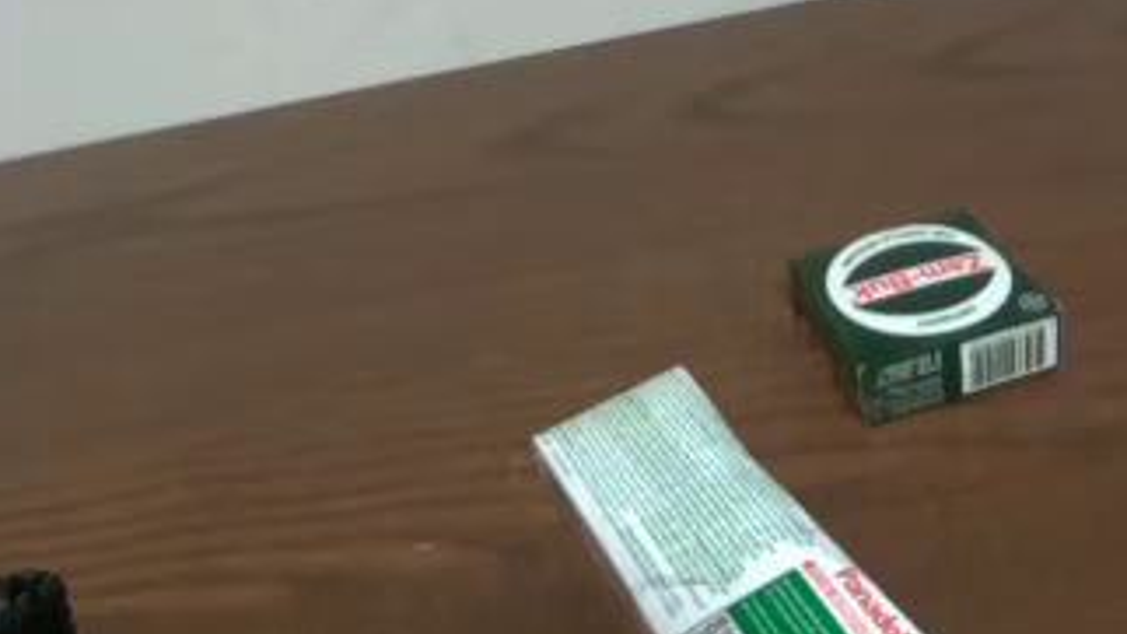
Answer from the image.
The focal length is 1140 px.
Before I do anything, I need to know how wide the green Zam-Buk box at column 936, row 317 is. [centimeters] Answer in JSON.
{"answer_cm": 6.5}
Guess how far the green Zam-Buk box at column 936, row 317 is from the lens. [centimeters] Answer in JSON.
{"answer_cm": 33.4}
